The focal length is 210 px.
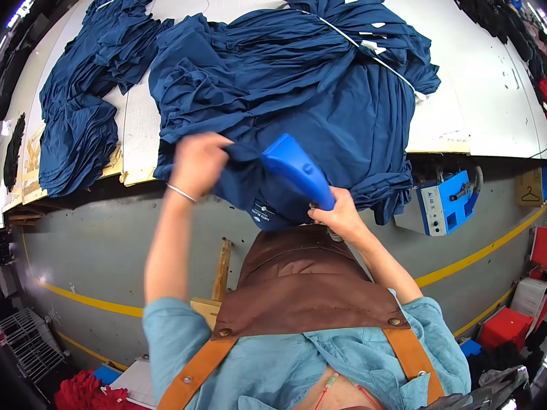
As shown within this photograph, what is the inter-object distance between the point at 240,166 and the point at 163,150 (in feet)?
0.504

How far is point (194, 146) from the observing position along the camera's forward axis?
0.974 feet

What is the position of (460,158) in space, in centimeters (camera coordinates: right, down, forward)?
(99.2, -24.2, 76.5)

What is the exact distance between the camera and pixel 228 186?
383 millimetres

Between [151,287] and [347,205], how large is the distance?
368 mm

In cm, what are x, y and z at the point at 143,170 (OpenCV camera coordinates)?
(-38.7, -9.9, 53.5)

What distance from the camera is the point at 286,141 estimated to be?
323 mm

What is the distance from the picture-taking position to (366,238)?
34.2 centimetres

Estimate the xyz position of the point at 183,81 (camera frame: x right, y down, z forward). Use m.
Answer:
(-0.173, -0.232, 0.320)

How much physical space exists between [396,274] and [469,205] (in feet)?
3.117

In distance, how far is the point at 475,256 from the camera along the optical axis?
4.642 ft

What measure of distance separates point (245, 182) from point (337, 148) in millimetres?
211

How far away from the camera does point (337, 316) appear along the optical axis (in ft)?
0.666

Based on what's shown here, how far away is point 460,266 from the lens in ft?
4.318

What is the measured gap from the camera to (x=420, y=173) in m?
0.969

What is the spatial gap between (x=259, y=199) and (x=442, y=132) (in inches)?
25.33

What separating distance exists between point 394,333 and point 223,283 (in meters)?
0.845

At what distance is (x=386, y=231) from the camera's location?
1340 millimetres
